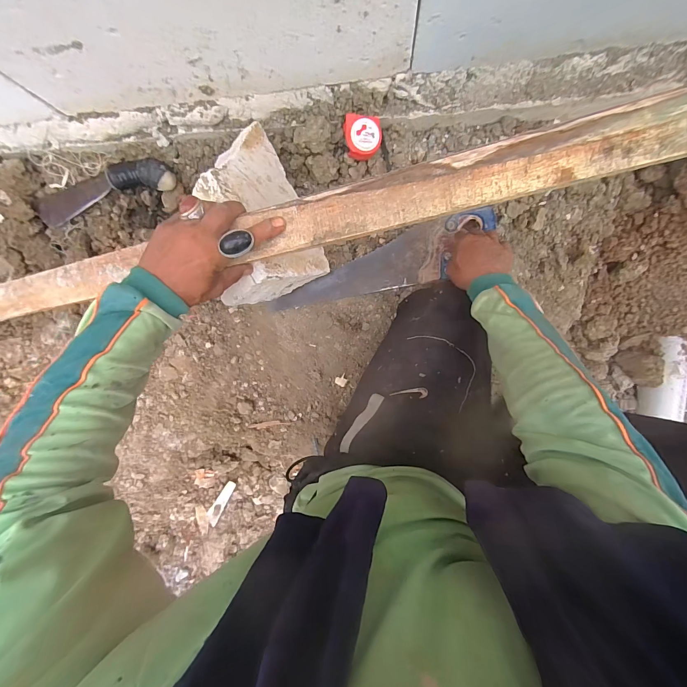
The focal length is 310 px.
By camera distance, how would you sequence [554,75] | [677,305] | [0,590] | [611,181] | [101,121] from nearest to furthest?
[0,590], [554,75], [101,121], [611,181], [677,305]

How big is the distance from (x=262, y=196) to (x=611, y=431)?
51.7cm

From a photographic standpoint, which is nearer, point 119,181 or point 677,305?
point 119,181

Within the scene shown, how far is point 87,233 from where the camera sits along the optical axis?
66.0 cm

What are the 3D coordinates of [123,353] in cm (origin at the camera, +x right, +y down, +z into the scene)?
(-22.5, 1.0, 32.2)

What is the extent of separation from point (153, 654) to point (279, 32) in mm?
651

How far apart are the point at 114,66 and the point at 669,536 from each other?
0.806 metres

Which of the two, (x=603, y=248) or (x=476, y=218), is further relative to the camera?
(x=603, y=248)

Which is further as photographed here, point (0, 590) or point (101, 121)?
point (101, 121)

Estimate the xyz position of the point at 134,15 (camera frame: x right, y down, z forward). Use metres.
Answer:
(-0.256, -0.402, 0.385)

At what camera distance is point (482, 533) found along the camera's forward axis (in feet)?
0.864

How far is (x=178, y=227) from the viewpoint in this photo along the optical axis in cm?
35.0

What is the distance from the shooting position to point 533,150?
29.1cm

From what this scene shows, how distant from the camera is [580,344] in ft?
2.511

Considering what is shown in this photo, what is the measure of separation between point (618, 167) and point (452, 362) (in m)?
0.284

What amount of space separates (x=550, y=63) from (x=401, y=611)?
0.721m

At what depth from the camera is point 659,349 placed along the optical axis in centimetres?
73.0

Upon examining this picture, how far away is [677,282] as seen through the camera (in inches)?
27.09

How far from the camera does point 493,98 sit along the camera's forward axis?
52.0 cm

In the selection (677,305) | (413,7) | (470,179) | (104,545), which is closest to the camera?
(104,545)

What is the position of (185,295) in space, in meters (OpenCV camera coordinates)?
(-0.180, -0.054, 0.358)

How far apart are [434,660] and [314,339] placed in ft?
1.733

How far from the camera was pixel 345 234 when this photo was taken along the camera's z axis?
1.159ft
